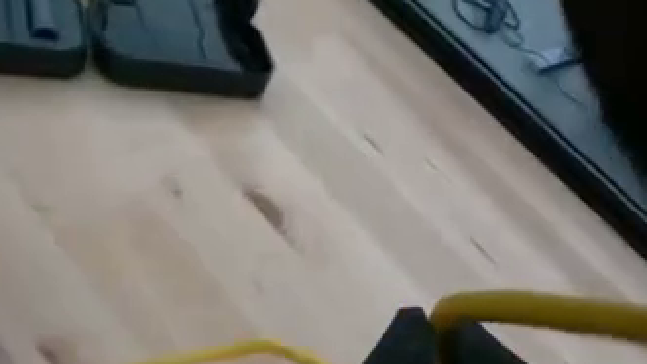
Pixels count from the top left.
Q: How far into the scene is pixel column 500, row 4, counting from the camera?
A: 2.810 meters
B: 5.106 meters
A: A
Q: 0.1 meters — is pixel column 93, row 97 closer than that to the camera?
A: Yes
B: No
A: B
Q: Tell me the distance from the viewpoint to pixel column 166, row 187.
A: 0.294 meters
B: 0.605 meters
C: 0.422 meters
A: A
Q: please estimate depth for pixel column 95, row 77
A: 0.327 meters
B: 0.061 meters
C: 0.186 meters
D: 0.106 meters
A: A
Q: farther from camera: pixel column 150, row 309 or pixel column 408, row 199?
A: pixel column 408, row 199
B: pixel column 150, row 309
A: A
